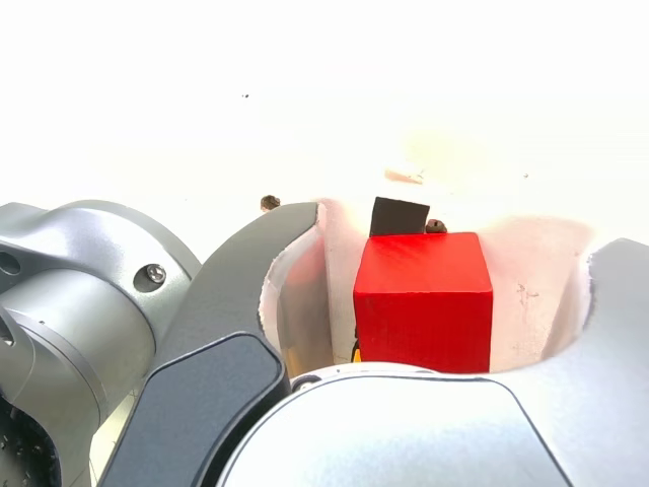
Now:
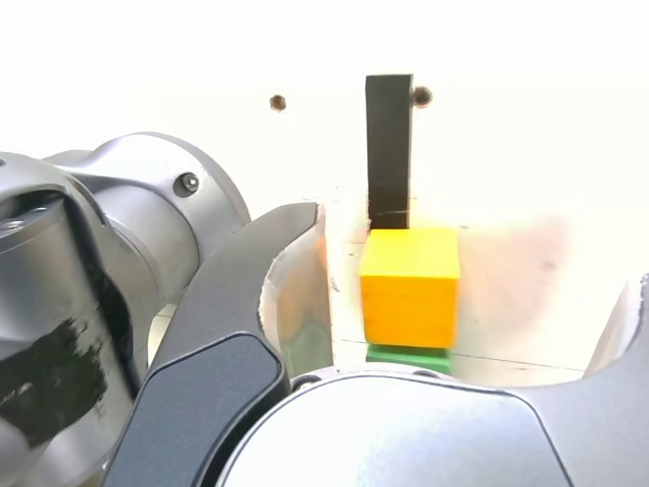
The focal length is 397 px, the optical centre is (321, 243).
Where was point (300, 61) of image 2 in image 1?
[306, 163]
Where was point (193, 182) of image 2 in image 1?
[159, 273]
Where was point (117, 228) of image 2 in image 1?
[52, 345]
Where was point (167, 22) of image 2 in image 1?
[149, 88]
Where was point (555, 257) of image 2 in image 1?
hidden
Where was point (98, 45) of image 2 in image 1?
[59, 95]
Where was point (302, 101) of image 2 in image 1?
hidden
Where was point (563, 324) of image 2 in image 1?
hidden
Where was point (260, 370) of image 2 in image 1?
on the gripper
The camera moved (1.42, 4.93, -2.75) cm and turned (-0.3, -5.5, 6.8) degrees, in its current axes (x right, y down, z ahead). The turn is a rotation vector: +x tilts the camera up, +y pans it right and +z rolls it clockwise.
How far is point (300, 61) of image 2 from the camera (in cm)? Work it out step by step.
In image 1: (306, 163)
Lens distortion: small
Without the rotation = (306, 163) rotated by (0.3, 5.5, -6.8) degrees = (335, 161)
Disparity in y = 161 - 61 = 100 px
Pixels from centre = 161 - 243 = -82 px
Depth = (focal length * move down - pixels from centre * move ahead) / disparity = (397 * 4.93 - (-82) * (-2.75)) / 100 = (1957.21 - 225.5) / 100 = 1731.71 / 100 = 17.3 cm
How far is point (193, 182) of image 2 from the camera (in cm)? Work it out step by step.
In image 1: (159, 273)
Lens distortion: small
Without the rotation = (159, 273) rotated by (0.3, 5.5, -6.8) degrees = (206, 286)
Disparity in y = 286 - 182 = 104 px
Pixels from centre = 286 - 243 = 43 px
Depth = (focal length * move down - pixels from centre * move ahead) / disparity = (397 * 4.93 - 43 * (-2.75)) / 104 = (1957.21 - (-118.25)) / 104 = 2075.46 / 104 = 20.0 cm
